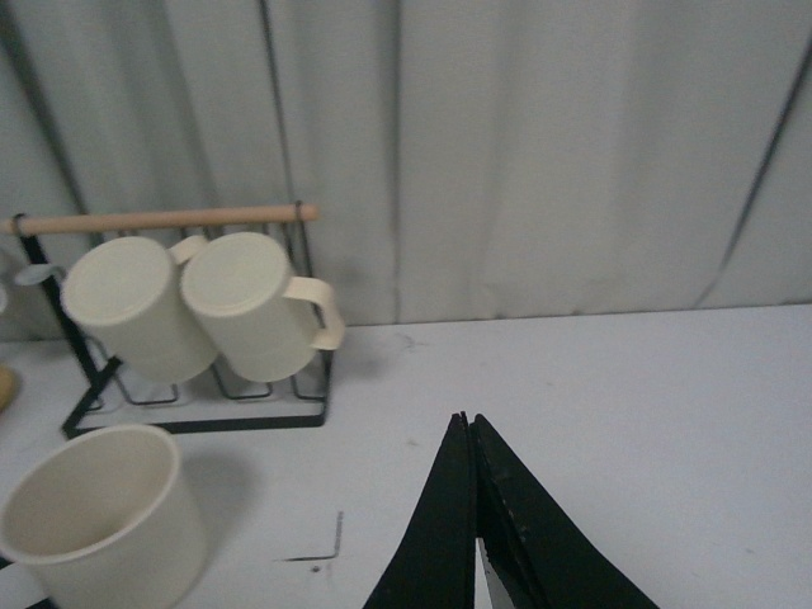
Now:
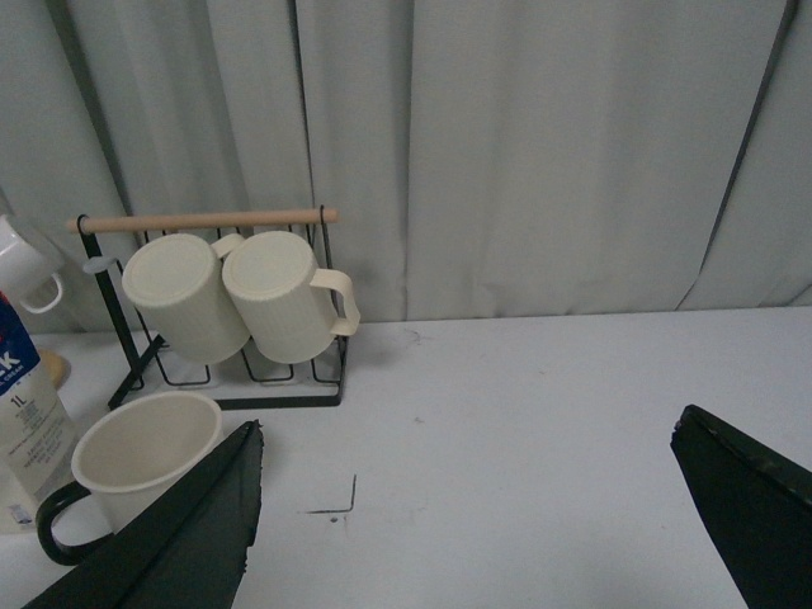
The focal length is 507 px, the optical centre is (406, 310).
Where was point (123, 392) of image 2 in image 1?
[80, 413]
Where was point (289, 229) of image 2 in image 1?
[263, 228]
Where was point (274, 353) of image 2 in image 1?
[247, 371]
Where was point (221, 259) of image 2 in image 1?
[180, 266]
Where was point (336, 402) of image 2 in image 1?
[320, 422]
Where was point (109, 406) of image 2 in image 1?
[63, 431]
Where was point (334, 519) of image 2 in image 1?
[316, 568]
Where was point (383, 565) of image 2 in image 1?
out of view
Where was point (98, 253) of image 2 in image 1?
[40, 258]
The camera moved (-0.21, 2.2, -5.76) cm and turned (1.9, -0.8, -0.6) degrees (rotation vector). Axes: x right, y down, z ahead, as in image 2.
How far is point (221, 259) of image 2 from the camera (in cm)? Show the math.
In image 1: (180, 266)
Lens distortion: small
Corrected for the turn = (180, 266) rotated by (-1.9, 0.8, 0.6) degrees = (189, 281)
Shift in x = 189 - 221 = -32 px
Pixels from centre = 189 - 406 = -217 px
Depth = (focal length × move right - pixels from centre × move ahead) / shift = (507 × (-0.21) - (-217) × (-5.76)) / (-32) = (-106.47 - 1249.92) / (-32) = -1356.39 / (-32) = 42.4 cm
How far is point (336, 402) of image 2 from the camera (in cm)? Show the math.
In image 1: (320, 422)
Lens distortion: small
Corrected for the turn = (320, 422) rotated by (-1.9, 0.8, 0.6) degrees = (325, 439)
Shift in y = 439 - 402 = 37 px
Pixels from centre = 439 - 310 = 129 px
Depth = (focal length × move down - pixels from centre × move ahead) / shift = (507 × 2.2 - 129 × (-5.76)) / 37 = (1115.4 - (-743.04)) / 37 = 1858.44 / 37 = 50.2 cm
